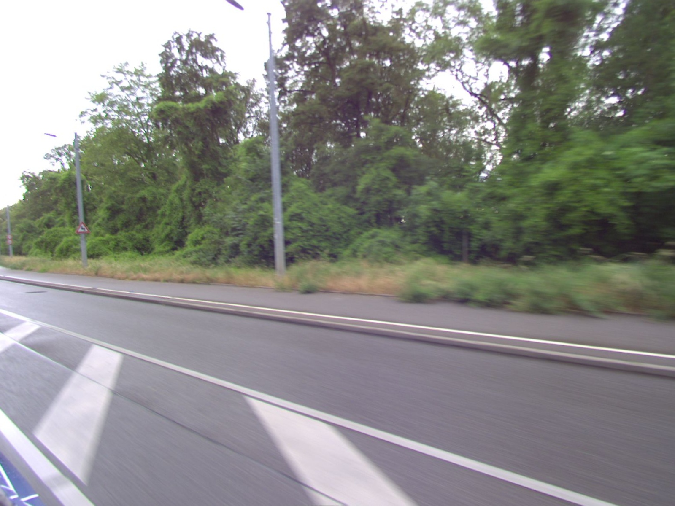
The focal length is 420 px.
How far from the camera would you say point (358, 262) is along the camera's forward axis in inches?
603

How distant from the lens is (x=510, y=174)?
584 inches

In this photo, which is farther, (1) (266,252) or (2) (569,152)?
(1) (266,252)

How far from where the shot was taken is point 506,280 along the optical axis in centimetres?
880

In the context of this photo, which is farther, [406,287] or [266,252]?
[266,252]

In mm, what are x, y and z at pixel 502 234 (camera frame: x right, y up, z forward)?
(5015, 550, 12898)

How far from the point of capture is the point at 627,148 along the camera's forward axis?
11694mm

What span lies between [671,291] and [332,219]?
12.1 m

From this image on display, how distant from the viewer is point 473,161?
18.2 meters

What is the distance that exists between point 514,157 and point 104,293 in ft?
50.9

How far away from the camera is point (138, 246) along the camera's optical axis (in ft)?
114

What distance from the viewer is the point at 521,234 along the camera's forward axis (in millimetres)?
12742

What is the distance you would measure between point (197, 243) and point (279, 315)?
796 inches

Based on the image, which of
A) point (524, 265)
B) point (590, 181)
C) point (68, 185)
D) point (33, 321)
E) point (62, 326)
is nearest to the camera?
point (62, 326)

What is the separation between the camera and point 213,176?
33306 millimetres

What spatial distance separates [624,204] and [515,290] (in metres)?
4.47

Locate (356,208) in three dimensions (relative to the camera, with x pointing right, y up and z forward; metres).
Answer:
(0.86, 1.96, 18.98)

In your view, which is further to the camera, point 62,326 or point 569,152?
point 569,152

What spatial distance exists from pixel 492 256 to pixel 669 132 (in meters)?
6.03

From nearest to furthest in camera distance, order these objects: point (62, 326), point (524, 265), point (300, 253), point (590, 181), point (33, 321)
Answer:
point (62, 326) → point (33, 321) → point (590, 181) → point (524, 265) → point (300, 253)

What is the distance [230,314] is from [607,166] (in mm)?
10478

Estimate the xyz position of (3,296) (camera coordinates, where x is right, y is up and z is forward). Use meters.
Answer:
(-13.87, -1.73, 17.18)

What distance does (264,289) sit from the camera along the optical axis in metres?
13.8
